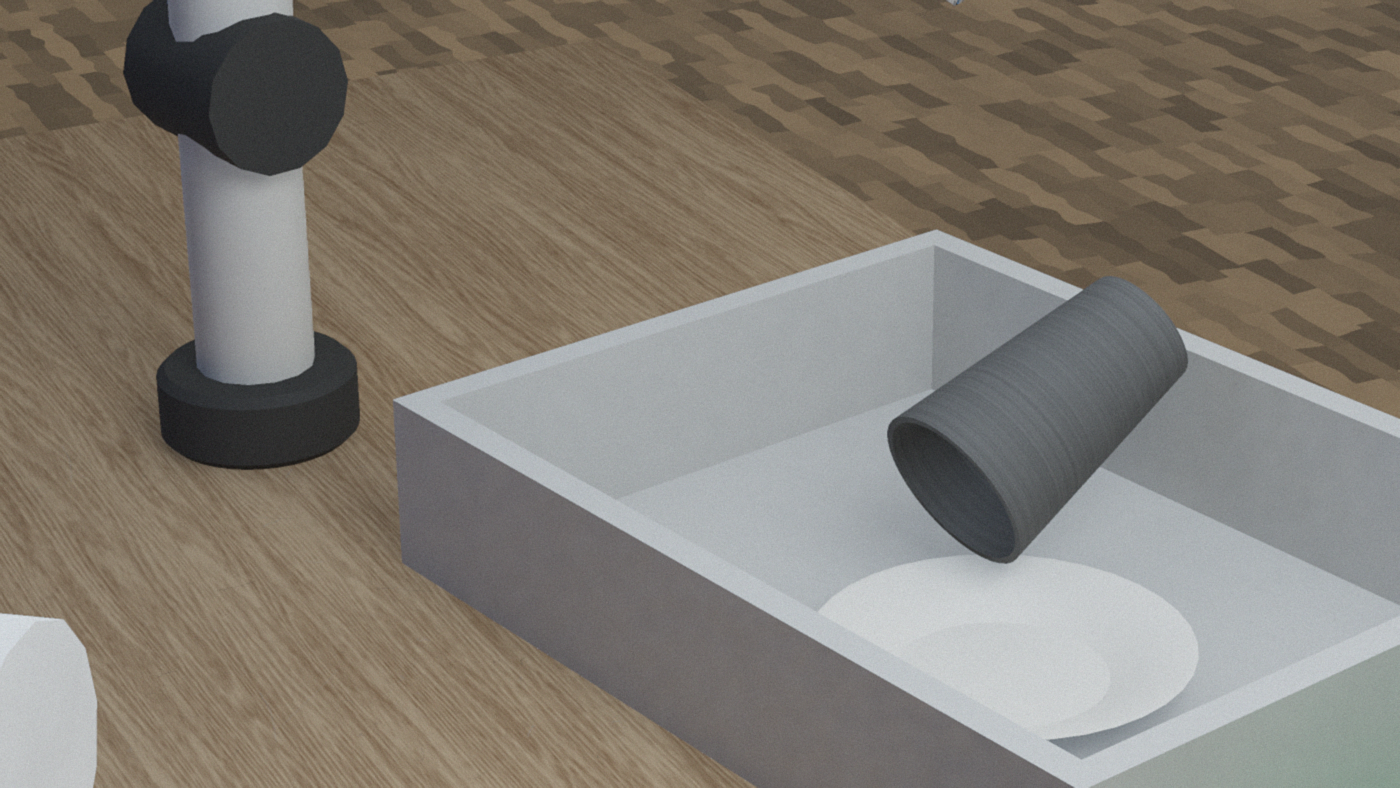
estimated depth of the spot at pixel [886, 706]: 110 cm
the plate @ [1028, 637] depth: 127 cm
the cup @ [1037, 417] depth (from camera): 126 cm
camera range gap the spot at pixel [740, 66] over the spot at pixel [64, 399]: 297 cm
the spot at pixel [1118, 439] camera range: 129 cm
